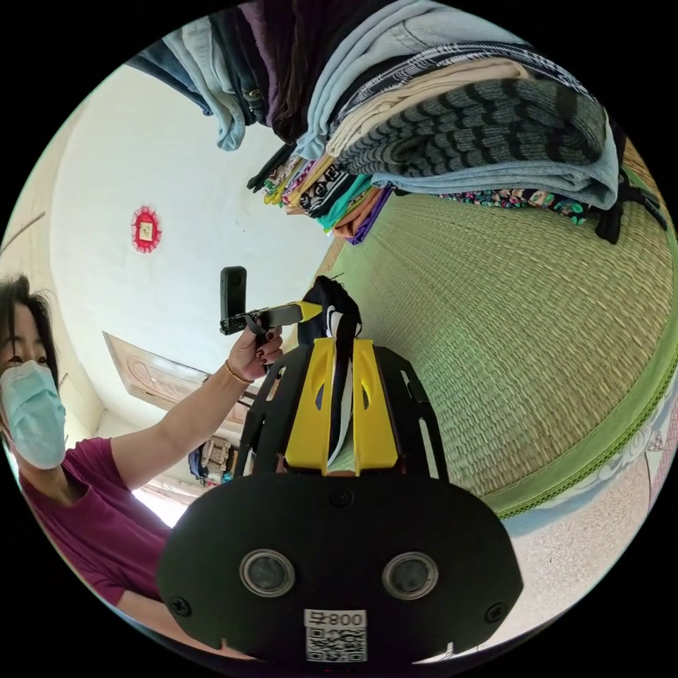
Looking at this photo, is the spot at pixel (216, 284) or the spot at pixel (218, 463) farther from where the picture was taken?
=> the spot at pixel (218, 463)
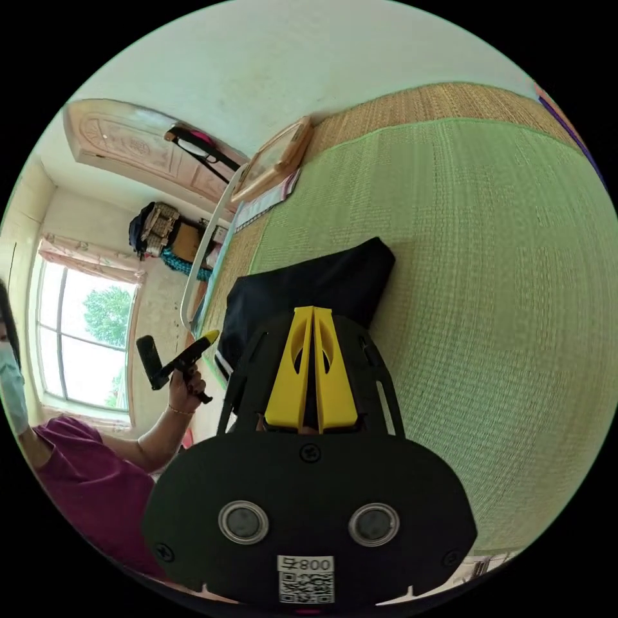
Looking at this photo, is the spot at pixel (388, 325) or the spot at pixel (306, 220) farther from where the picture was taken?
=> the spot at pixel (306, 220)
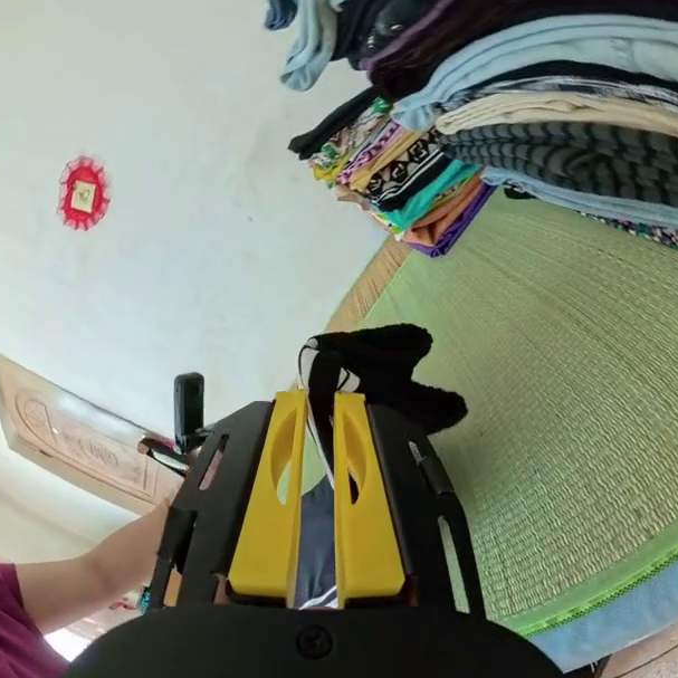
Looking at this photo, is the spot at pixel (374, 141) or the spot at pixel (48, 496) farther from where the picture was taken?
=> the spot at pixel (48, 496)
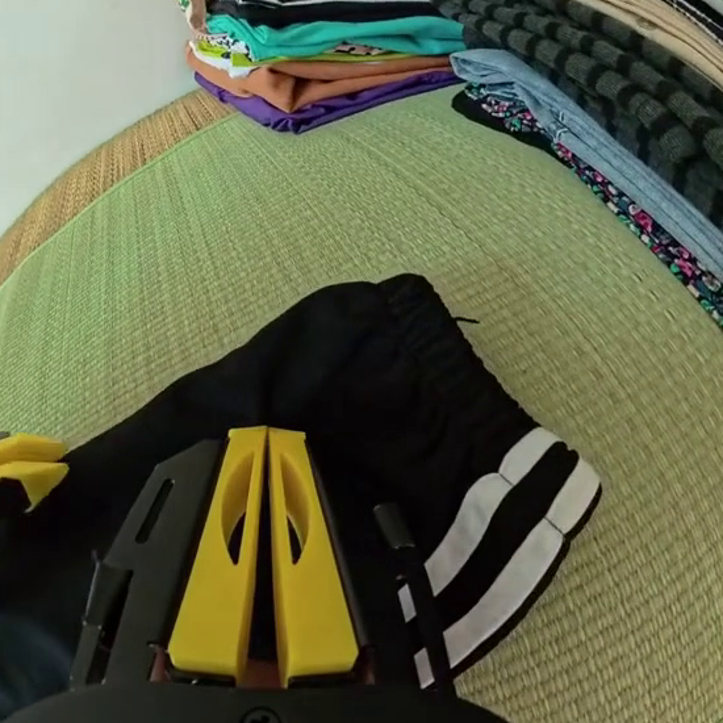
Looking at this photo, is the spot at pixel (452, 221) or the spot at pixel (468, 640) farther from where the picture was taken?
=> the spot at pixel (452, 221)
